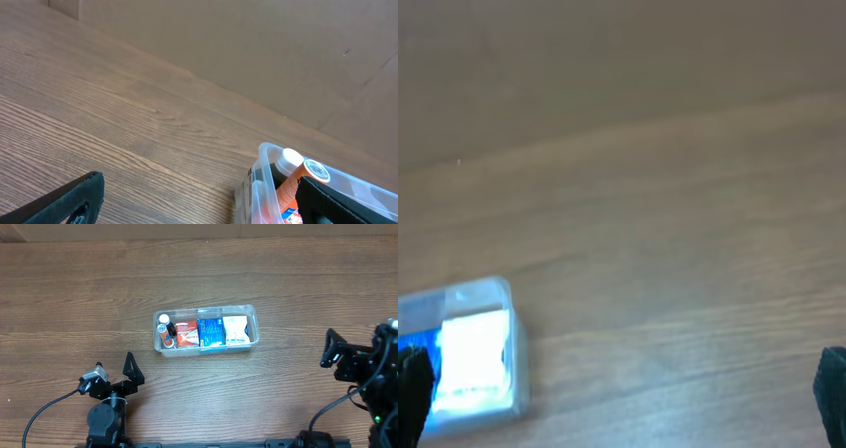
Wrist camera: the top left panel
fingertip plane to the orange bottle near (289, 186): 85 millimetres.
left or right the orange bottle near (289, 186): Right.
